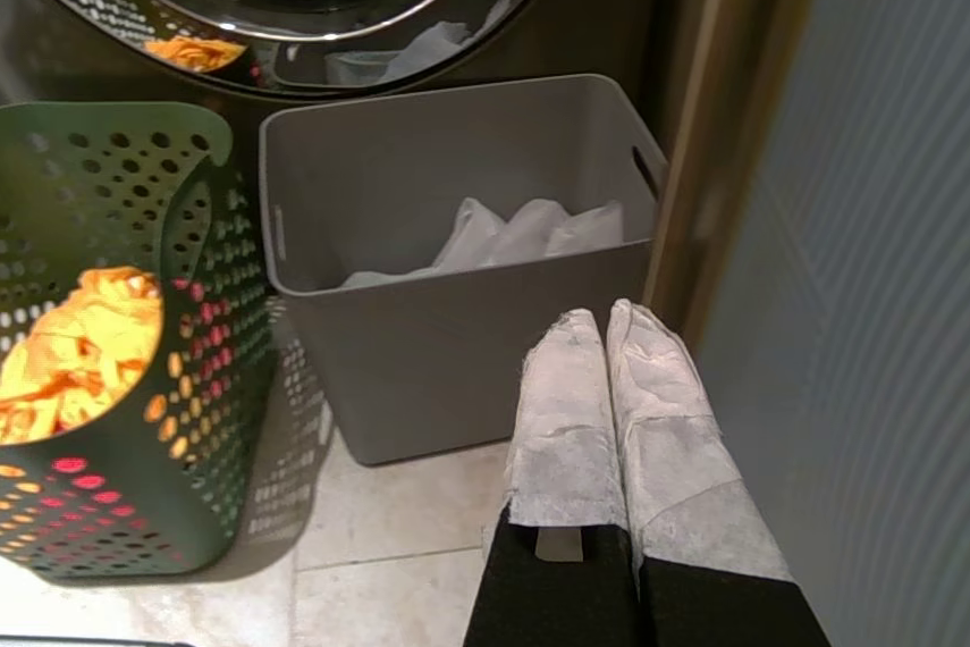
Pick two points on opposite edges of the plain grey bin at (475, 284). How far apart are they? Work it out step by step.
True span ≈ 37.4 cm
Edge pixels: (450, 89), (495, 439)
Apparent span = √((495 - 450)² + (439 - 89)²) = 353 px
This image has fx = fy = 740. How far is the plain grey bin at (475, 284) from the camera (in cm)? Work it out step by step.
Depth = focal length × true span / apparent span = 740 × 37.4 / 353 = 78.4 cm
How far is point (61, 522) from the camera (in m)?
0.58
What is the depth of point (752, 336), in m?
0.49
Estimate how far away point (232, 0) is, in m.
0.67
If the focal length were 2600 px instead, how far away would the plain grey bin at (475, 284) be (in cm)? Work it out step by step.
Depth = focal length × true span / apparent span = 2600 × 37.4 / 353 = 275.5 cm
